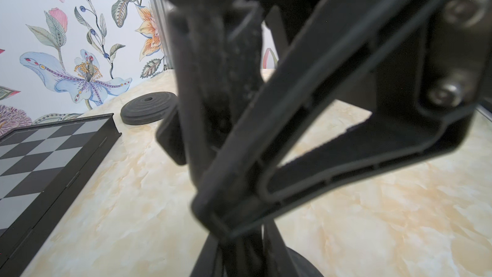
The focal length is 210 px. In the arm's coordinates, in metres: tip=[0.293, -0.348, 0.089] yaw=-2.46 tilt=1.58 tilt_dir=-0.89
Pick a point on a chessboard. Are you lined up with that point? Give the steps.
Chessboard: at (16, 164)
Going straight down, the gripper lands: below the image
Gap right in the image ≈ -0.275 m
Gap up in the image ≈ 0.129 m
Image right, in the arm's axes = (cos(yaw), sin(yaw)) = (cos(-2.46), sin(-2.46)) = (-0.777, -0.630)
Image up, in the arm's axes = (-sin(yaw), cos(yaw)) = (0.630, -0.777)
Move = gap right × image right + gap up × image up = -0.275 × (-0.777, -0.630) + 0.129 × (0.630, -0.777) = (0.295, 0.073) m
Goal = tip + move = (0.293, -0.348) + (0.295, 0.073) = (0.588, -0.275) m
Length of the move = √(0.295² + 0.073²) = 0.304 m
Lined up (within 0.02 m)? 0.304 ≥ 0.02, so no
